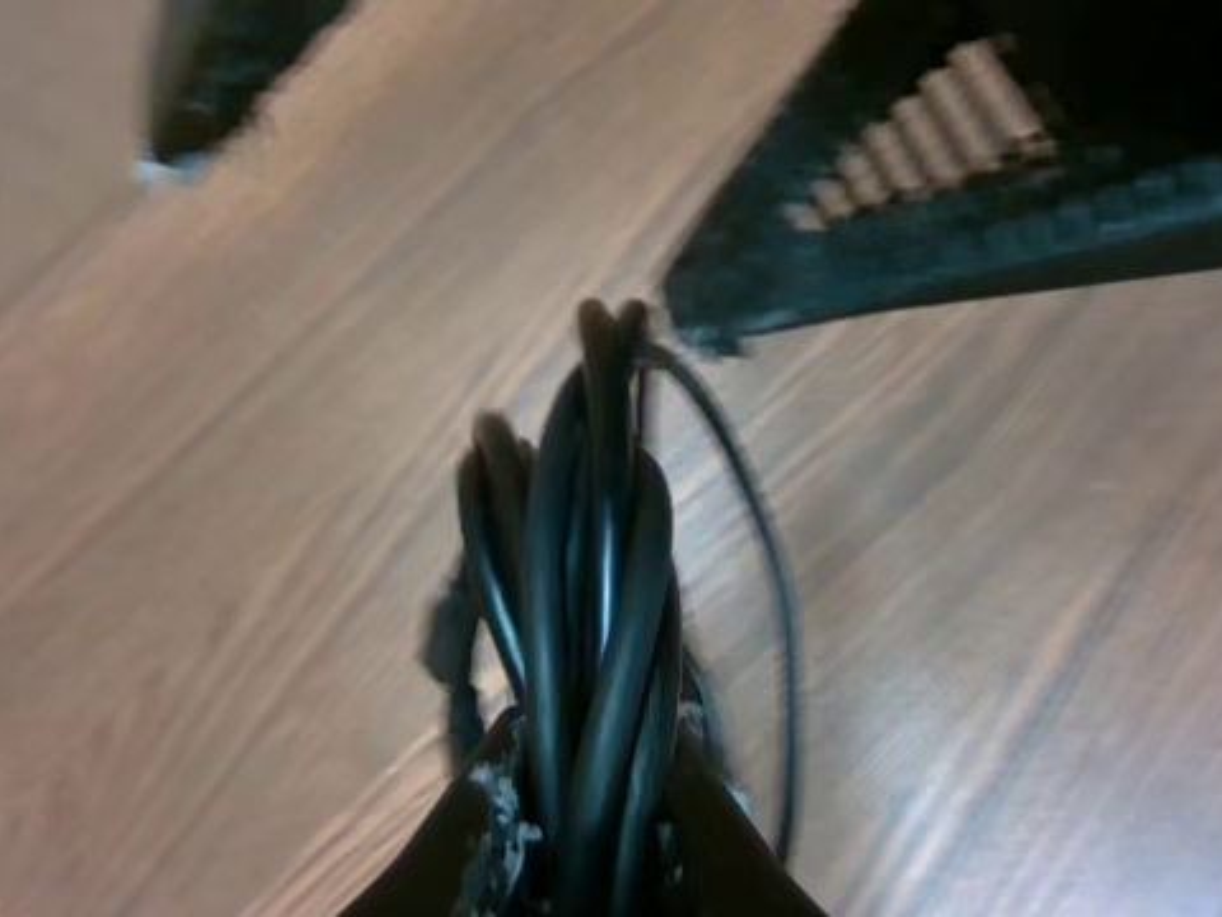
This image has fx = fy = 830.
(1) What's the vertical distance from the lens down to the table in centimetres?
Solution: 38.7
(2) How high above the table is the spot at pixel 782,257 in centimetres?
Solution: 27.9
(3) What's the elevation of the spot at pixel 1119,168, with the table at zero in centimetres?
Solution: 30.0
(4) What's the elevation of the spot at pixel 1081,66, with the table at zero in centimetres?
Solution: 30.0
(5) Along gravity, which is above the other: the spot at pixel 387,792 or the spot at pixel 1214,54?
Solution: spot at pixel 1214,54
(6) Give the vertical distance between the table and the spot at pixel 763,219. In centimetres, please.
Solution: 27.7
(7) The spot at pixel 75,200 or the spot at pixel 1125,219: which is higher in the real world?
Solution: spot at pixel 1125,219
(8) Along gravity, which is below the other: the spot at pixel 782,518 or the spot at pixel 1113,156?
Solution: spot at pixel 782,518
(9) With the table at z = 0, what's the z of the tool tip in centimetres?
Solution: 28.7
